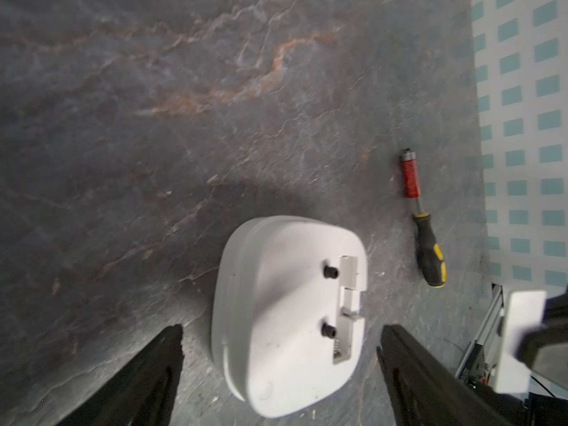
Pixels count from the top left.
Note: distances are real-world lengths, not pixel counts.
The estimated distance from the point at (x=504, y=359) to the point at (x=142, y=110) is 22.1 cm.
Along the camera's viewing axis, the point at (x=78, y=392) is 9.7 cm out.
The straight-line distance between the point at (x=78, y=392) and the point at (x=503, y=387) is 21.0 cm.
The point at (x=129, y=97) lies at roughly 10.7 cm from the camera.
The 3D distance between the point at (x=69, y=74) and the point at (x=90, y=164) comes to 3.4 cm.
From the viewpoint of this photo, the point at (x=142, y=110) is 11.0 cm away.
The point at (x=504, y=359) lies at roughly 13.2 cm from the camera.
